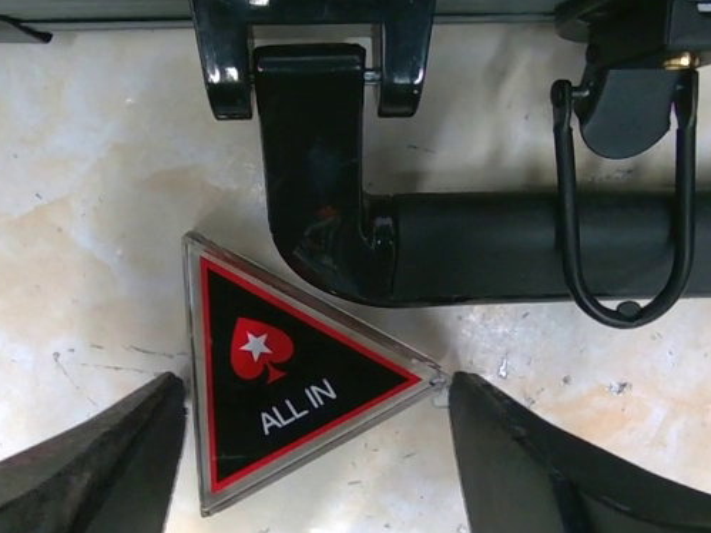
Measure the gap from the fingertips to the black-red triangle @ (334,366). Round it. The Euclidean distance from the gripper fingertips to the black-red triangle @ (334,366) is 1 centimetre.
